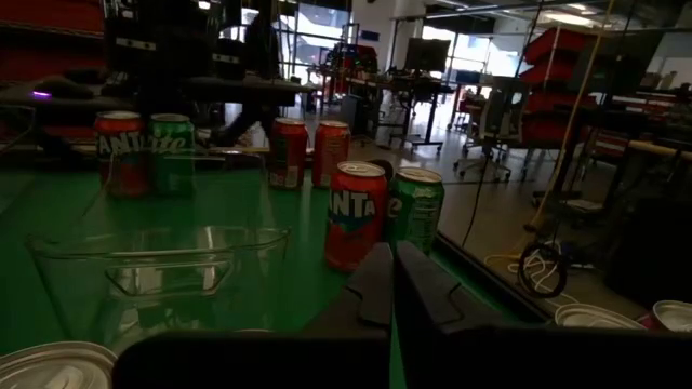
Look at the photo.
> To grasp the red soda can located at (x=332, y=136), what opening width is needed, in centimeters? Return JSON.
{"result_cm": 5.8}
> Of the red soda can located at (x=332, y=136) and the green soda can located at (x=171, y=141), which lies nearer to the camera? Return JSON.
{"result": "green soda can"}
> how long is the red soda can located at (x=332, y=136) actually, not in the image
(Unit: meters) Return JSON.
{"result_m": 0.125}
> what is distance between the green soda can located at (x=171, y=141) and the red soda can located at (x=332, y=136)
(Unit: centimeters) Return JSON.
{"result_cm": 26.3}
